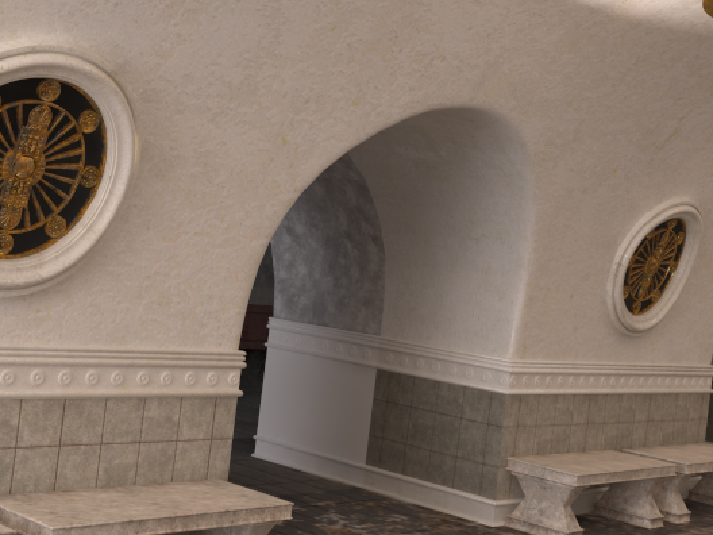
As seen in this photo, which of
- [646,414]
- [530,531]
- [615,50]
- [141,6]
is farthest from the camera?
[646,414]

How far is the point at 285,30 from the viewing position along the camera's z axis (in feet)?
19.9

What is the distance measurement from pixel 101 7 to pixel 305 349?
531 cm

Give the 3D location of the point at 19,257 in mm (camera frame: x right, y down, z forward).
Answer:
(-1593, -49, 5659)

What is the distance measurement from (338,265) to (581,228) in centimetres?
213

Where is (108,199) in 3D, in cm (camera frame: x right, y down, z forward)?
(-121, -33, 585)

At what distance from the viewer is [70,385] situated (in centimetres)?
601

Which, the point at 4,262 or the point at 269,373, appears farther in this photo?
the point at 269,373

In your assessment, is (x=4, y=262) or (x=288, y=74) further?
(x=288, y=74)

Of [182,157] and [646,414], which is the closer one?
[182,157]

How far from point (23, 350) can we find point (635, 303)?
18.9ft

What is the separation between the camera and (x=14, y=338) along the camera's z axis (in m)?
5.75

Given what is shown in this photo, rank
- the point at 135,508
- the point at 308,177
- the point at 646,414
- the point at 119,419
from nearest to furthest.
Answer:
the point at 135,508 < the point at 119,419 < the point at 308,177 < the point at 646,414

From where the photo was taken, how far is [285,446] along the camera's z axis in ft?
33.8

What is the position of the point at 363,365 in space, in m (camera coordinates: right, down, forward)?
(0.06, 0.80, 9.78)

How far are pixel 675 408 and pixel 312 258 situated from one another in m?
3.57

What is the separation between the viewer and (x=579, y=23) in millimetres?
7212

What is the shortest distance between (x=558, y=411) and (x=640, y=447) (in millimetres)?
1394

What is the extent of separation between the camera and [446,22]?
6636 millimetres

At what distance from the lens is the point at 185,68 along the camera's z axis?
5844mm

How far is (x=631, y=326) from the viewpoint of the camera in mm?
9874

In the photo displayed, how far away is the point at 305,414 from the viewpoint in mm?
10197

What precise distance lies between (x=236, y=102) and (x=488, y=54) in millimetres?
1698
